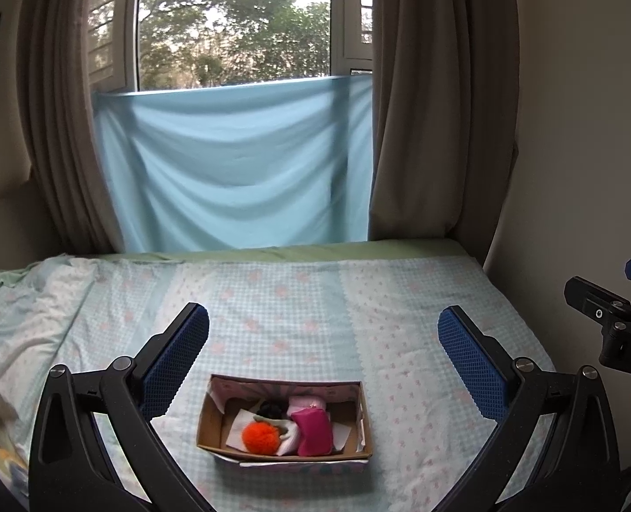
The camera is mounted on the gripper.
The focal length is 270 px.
- the surface at (348, 120) vs the checked bed seen at (413, 312) nearer camera: the checked bed seen at (413, 312)
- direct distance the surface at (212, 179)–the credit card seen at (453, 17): not in the image
- the surface at (333, 215) to the surface at (309, 409) straight line: 925 millimetres
